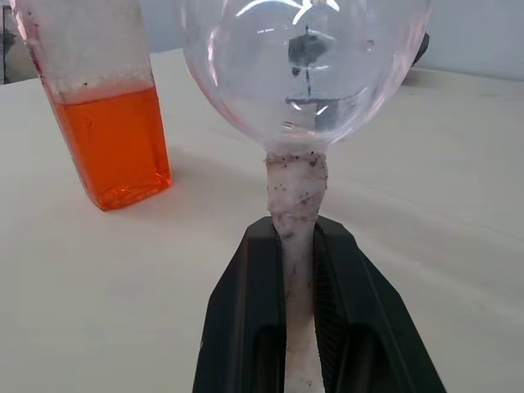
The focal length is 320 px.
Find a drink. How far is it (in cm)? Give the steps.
Location: (113, 134)
Edges: (104, 98), (122, 206)
Size in the image = √((122 − 104)² + (206 − 98)²) = 109 px
Real size ≈ 6.9 cm
Distance = focal length × real size ÷ size in the image = 320 × 6.9 ÷ 109 = 20.3 cm
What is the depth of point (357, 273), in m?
0.066
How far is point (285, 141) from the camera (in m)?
0.081
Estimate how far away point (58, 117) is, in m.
0.183
